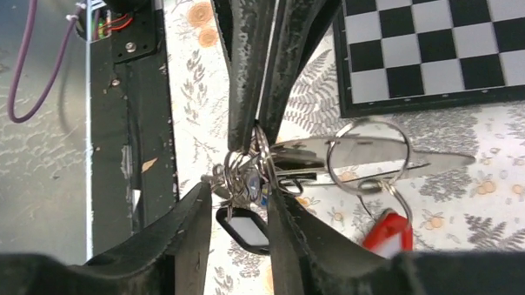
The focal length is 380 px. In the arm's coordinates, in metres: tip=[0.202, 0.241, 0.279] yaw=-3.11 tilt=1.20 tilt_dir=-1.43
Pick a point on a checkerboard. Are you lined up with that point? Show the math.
Checkerboard: at (471, 25)
Going straight down, the gripper lands at: (238, 189)
Gap right in the image ≈ 0.178 m
Gap up in the image ≈ 0.203 m
Image right, in the arm's axes = (cos(yaw), sin(yaw)) = (cos(-3.11), sin(-3.11)) = (-1.000, -0.032)
Image up, in the arm's axes = (-sin(yaw), cos(yaw)) = (0.032, -1.000)
Move = gap right · image right + gap up · image up = 0.178 · (-1.000, -0.032) + 0.203 · (0.032, -1.000) = (-0.172, -0.209) m
New position = tip + move = (0.202, 0.241) + (-0.172, -0.209) = (0.030, 0.032) m
Length of the move = √((-0.172)² + (-0.209)²) = 0.271 m
Lined up (within 0.02 m)? 0.271 ≥ 0.02, so no
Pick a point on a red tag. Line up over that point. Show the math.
Red tag: at (389, 239)
Going straight down, the gripper lands at: (238, 189)
Gap right in the image ≈ 0.073 m
Gap up in the image ≈ -0.007 m
Image right, in the arm's axes = (cos(yaw), sin(yaw)) = (cos(-3.11), sin(-3.11)) = (-1.000, -0.032)
Image up, in the arm's axes = (-sin(yaw), cos(yaw)) = (0.032, -1.000)
Move = gap right · image right + gap up · image up = 0.073 · (-1.000, -0.032) + (-0.007) · (0.032, -1.000) = (-0.073, 0.005) m
New position = tip + move = (0.202, 0.241) + (-0.073, 0.005) = (0.129, 0.246) m
Length of the move = √((-0.073)² + 0.005²) = 0.073 m
Lined up before moving (within 0.02 m)? 0.073 ≥ 0.02, so no
